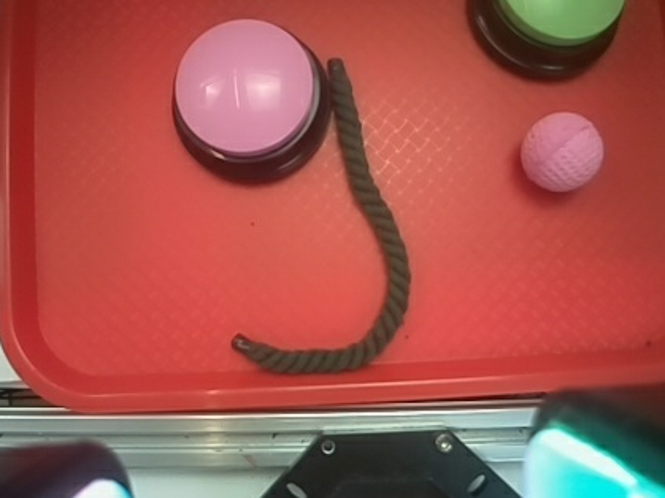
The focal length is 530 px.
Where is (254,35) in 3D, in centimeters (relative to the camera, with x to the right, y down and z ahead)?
(-4.1, -11.2, 27.9)

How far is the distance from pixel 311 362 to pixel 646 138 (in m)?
0.238

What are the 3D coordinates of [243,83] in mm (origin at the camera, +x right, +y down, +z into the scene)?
(-46, -86, 275)

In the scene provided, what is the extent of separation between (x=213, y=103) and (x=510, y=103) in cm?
16.9

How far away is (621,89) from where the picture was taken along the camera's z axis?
31.0 cm

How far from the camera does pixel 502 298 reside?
0.295m

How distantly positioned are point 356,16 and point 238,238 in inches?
5.85

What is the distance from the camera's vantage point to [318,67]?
29.3 centimetres

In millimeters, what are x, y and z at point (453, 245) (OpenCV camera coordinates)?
(69, -3, 299)

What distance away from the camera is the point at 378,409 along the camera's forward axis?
0.283 meters

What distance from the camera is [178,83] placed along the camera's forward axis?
0.915ft

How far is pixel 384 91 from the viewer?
310 mm

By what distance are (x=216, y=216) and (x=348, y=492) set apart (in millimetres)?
166

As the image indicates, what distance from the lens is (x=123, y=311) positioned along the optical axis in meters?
0.293

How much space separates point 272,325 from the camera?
0.293 m

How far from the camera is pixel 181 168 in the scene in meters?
0.304

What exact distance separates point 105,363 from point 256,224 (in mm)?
116

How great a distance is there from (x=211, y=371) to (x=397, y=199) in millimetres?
144
